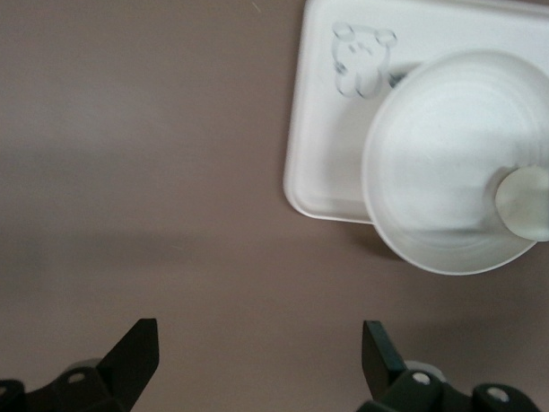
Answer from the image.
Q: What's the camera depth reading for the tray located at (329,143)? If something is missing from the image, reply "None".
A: 13.2 in or so.
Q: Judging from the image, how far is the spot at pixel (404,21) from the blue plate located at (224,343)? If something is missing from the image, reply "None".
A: None
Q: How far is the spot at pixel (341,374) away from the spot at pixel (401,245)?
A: Straight line: 6.5 in.
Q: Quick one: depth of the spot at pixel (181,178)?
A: Estimated at 13.4 in.
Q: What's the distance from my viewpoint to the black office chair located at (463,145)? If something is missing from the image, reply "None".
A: None
